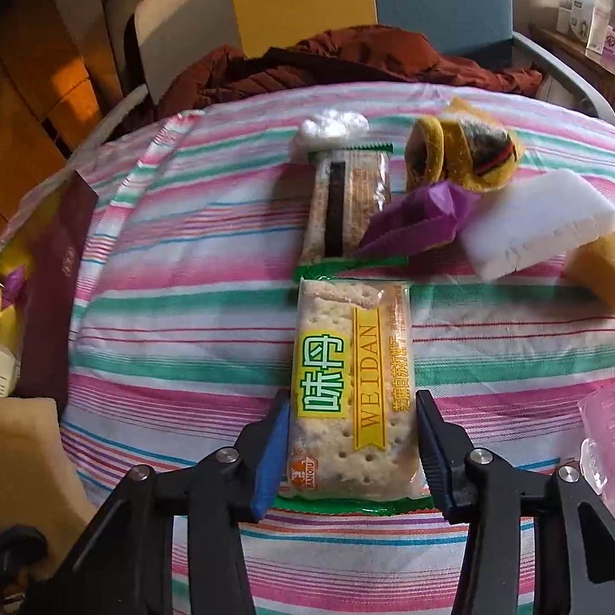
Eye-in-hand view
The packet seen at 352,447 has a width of 2 inches.
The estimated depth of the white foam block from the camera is 5 inches.
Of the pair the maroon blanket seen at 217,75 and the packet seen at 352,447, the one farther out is the maroon blanket.
